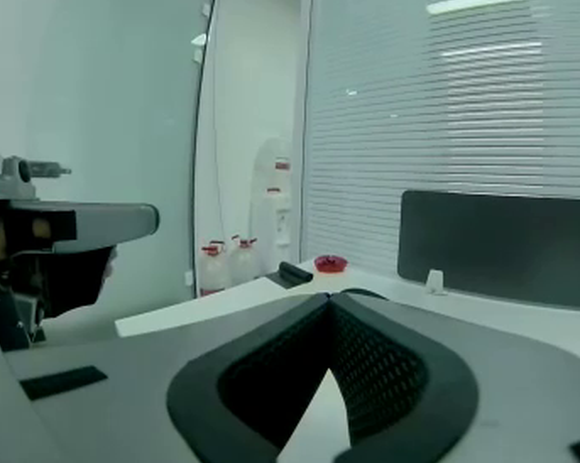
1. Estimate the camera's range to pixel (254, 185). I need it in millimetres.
2199 mm.
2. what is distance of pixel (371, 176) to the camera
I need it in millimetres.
714 mm.
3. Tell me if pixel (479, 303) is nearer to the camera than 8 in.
No.
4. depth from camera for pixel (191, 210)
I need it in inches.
64.2 in.
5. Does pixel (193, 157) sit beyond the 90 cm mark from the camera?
Yes.
